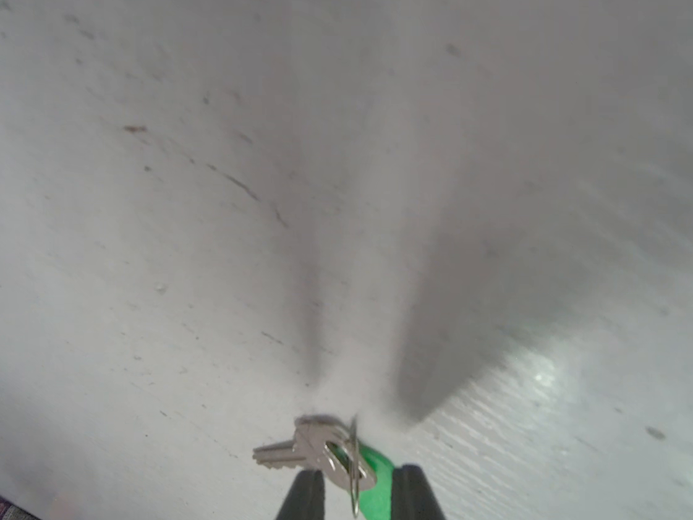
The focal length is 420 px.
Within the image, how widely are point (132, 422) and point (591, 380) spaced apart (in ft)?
0.554

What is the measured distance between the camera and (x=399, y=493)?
87 millimetres

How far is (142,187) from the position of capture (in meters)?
0.082

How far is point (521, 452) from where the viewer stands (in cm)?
9.4

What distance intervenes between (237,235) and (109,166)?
0.029 m

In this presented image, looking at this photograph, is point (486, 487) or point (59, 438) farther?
point (59, 438)

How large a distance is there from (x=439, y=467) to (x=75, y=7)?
118 mm

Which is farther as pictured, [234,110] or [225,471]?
[225,471]

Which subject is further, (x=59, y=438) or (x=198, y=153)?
(x=59, y=438)

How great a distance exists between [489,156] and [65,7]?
0.224 feet

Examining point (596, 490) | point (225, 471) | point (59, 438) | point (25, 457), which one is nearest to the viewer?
point (596, 490)

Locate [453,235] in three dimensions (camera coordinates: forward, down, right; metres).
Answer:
(0.065, -0.004, 0.017)

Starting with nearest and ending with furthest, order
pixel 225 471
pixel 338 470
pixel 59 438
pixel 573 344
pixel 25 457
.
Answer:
pixel 573 344
pixel 338 470
pixel 225 471
pixel 59 438
pixel 25 457

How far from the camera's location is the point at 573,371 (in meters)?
0.074

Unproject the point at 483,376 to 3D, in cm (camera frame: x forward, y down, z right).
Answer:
(8.2, 2.1, 2.7)

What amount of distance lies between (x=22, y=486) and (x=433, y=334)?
1.613 feet

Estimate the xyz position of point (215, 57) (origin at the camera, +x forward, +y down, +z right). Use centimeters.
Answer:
(6.0, -2.8, -1.9)

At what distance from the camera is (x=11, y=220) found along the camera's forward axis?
10.7 centimetres

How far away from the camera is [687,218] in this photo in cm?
5.3

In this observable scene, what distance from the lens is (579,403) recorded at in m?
0.078

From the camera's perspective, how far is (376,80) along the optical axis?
5.4cm

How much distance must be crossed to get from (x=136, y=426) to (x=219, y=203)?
136 millimetres

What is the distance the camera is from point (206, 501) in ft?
0.670
